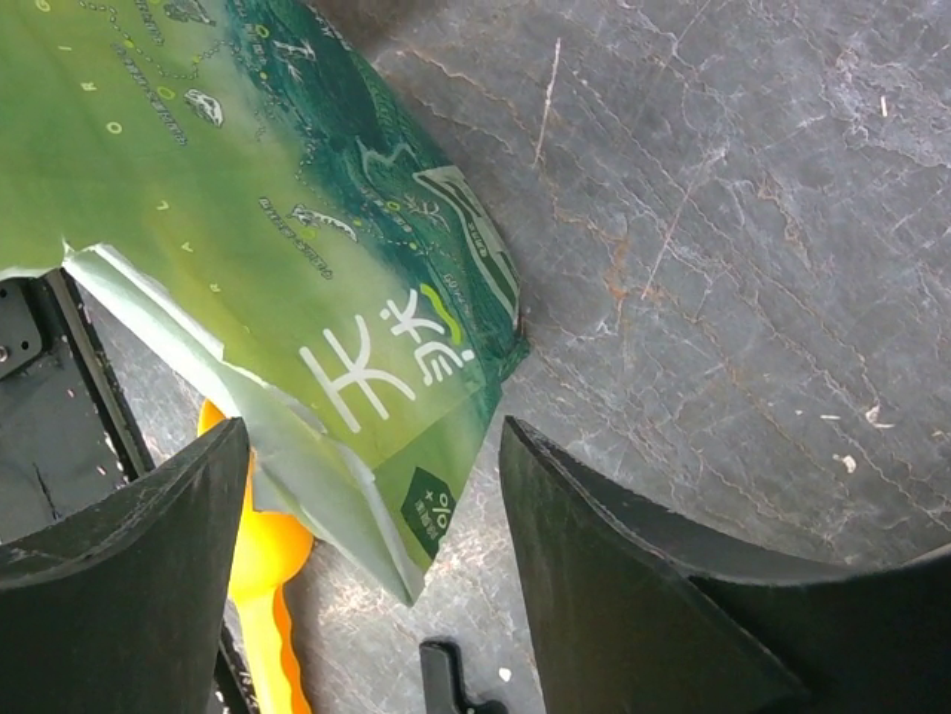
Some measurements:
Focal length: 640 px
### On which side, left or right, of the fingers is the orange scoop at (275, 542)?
left

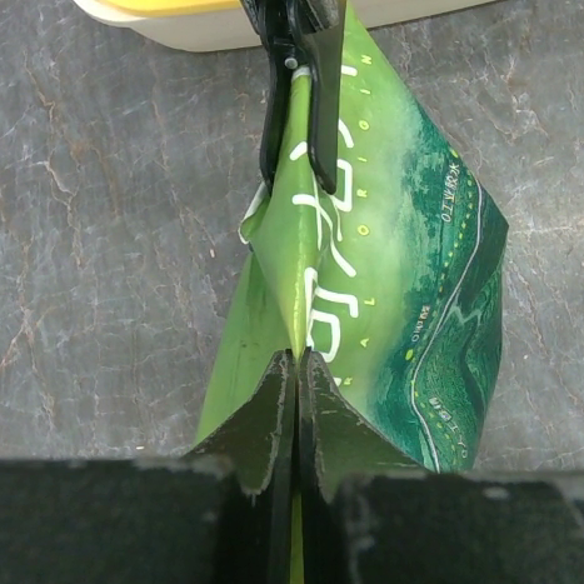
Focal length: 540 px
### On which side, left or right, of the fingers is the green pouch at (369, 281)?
right

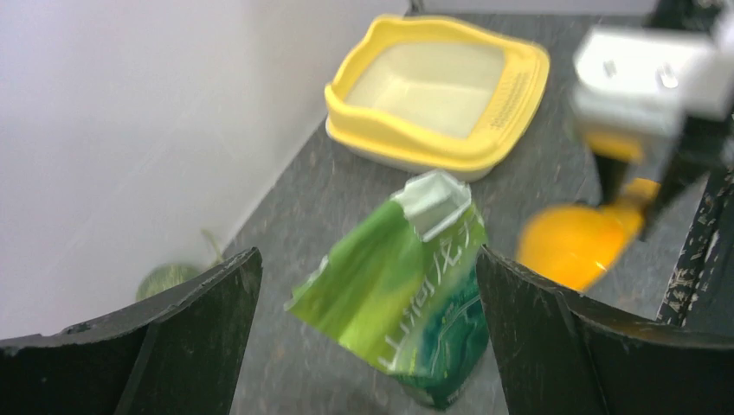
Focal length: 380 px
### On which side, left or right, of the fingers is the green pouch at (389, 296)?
right

